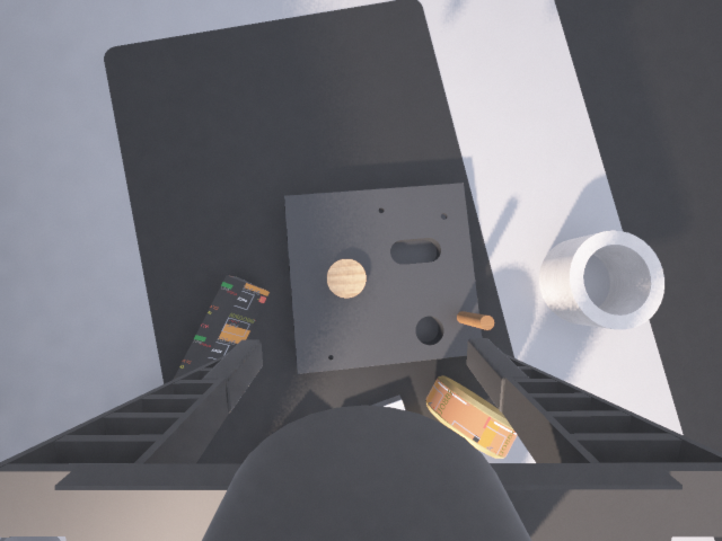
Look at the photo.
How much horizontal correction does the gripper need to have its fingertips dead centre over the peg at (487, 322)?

Roughly 12.0 centimetres

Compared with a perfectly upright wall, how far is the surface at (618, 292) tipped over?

Roughly 0 degrees

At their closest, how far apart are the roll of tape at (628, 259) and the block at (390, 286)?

Roughly 9.1 centimetres

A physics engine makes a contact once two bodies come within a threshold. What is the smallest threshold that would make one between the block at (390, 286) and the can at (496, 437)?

Roughly 1.8 centimetres

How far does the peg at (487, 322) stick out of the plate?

Roughly 5.6 centimetres

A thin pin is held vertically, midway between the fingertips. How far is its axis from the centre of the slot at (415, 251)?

Roughly 10.1 centimetres

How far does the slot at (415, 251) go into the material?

Roughly 1.5 centimetres

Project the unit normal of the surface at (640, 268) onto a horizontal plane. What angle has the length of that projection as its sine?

Roughly 90 degrees

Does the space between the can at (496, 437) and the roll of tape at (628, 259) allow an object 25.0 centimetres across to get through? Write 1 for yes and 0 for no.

0

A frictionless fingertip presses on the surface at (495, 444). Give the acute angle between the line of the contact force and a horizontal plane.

Roughly 77 degrees

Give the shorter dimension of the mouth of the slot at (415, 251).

Roughly 2.8 centimetres

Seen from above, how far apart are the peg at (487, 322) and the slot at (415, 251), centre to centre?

Roughly 9.0 centimetres

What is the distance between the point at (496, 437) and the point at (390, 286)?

Roughly 16.7 centimetres

